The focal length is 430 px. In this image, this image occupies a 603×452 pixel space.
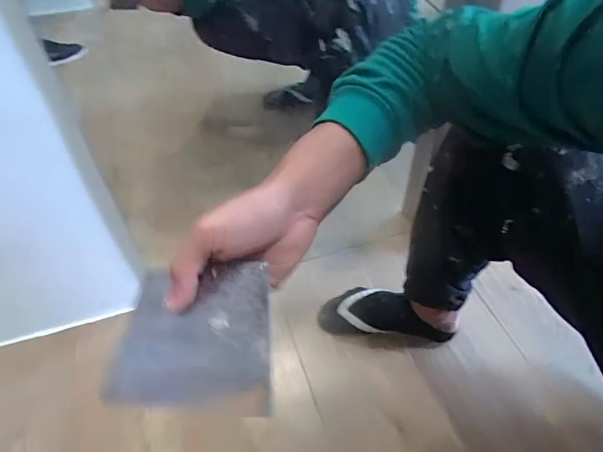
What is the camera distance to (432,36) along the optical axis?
39.4cm

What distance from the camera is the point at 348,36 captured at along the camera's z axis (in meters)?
0.84

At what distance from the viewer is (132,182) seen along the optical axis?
107.8 cm

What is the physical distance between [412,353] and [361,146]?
58.6 centimetres

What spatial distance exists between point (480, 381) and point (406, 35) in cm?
67.1

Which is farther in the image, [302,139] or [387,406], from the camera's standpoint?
[387,406]

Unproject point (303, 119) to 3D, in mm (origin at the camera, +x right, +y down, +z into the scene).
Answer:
(7, -328, 1322)

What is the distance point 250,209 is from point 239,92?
1.44 meters

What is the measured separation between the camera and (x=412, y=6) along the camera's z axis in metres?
1.13

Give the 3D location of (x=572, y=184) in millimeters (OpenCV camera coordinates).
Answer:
(289, -45, 449)

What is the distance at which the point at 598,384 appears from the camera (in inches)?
30.38

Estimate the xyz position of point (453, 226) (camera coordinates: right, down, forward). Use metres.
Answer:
(0.209, 0.001, 0.582)

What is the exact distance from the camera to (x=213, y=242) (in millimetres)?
299

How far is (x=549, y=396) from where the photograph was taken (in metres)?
0.78

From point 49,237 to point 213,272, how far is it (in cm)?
54.7

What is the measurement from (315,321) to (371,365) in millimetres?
140

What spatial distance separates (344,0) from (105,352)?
0.83 meters

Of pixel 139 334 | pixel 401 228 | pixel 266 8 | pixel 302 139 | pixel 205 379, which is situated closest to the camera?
pixel 205 379

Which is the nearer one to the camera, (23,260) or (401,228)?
(23,260)

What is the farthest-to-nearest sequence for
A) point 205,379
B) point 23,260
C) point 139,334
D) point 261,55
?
1. point 261,55
2. point 23,260
3. point 139,334
4. point 205,379

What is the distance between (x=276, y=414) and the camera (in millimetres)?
807

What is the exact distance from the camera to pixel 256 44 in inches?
47.45

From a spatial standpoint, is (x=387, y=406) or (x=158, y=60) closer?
(x=387, y=406)
